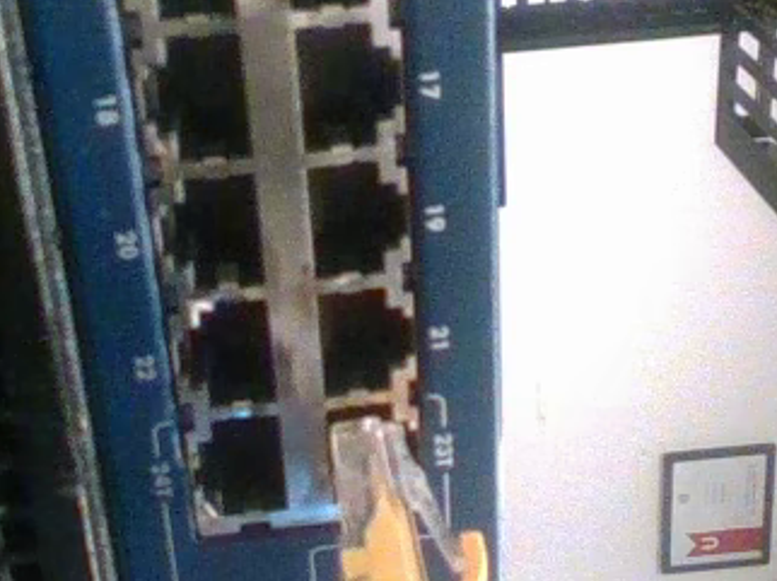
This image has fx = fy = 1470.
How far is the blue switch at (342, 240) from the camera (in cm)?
14.7
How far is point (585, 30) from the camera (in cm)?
88.5
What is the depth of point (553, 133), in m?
3.060
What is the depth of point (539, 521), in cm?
367.0
